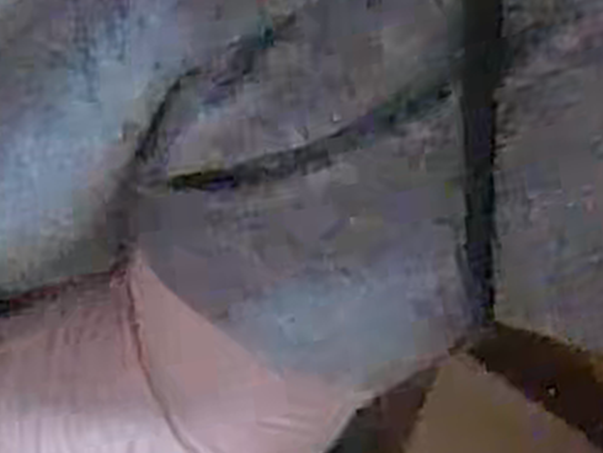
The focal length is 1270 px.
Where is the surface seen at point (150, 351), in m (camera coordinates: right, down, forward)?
(-0.042, 0.035, 0.360)

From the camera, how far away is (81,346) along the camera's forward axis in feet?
1.21

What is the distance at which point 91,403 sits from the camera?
1.185ft

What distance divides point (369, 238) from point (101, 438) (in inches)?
5.83

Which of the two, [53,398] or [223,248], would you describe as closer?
[223,248]

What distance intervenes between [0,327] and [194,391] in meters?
0.07

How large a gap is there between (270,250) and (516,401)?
100.3 cm

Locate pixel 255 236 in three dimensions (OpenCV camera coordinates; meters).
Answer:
(-0.009, 0.002, 0.254)

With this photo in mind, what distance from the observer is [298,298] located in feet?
0.85

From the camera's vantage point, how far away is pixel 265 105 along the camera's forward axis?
0.630 feet

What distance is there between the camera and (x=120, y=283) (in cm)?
36.9

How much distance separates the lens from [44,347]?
1.227 ft

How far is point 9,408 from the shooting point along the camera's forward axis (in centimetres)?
37.2

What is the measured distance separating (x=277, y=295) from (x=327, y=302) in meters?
0.01

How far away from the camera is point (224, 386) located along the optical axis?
351mm

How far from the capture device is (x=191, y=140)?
0.20 metres

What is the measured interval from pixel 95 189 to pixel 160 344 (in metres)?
0.15

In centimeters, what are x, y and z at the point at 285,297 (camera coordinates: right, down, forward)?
(-0.3, 1.4, 26.0)
